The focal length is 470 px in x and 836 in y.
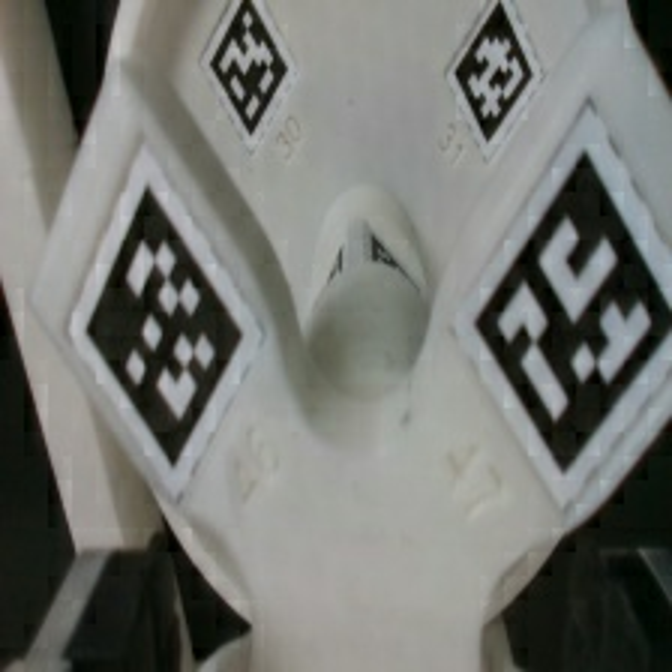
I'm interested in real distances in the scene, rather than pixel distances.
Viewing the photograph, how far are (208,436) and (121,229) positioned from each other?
2.3 cm

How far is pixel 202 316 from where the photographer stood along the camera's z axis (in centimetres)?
7.6

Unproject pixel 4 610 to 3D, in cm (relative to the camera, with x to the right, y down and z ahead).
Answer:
(-17.0, 7.9, 23.8)

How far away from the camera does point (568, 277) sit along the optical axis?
2.62 inches

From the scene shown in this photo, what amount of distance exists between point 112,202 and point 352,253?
0.079 metres

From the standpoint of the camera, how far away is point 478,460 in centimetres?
7.3

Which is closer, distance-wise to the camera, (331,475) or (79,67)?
(331,475)

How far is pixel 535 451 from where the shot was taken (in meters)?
0.072

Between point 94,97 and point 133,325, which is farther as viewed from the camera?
point 94,97

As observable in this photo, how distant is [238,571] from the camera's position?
0.083 metres

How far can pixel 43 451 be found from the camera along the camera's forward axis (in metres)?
0.215

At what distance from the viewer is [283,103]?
17.5 centimetres

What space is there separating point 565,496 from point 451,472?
0.017 meters

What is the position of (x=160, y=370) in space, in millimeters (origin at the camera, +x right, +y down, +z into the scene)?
(-30, 4, 79)

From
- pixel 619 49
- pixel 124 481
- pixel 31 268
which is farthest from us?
pixel 124 481

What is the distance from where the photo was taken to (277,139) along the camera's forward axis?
7.02 inches

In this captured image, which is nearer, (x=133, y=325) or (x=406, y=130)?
(x=133, y=325)

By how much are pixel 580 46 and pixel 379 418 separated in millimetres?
42

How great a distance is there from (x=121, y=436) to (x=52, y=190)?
0.374 ft

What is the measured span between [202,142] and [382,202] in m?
0.107

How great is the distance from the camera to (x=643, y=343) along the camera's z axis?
0.219ft

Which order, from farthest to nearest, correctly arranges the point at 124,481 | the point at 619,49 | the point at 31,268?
1. the point at 124,481
2. the point at 31,268
3. the point at 619,49

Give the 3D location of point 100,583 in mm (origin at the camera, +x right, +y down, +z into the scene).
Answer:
(-35, 20, 68)
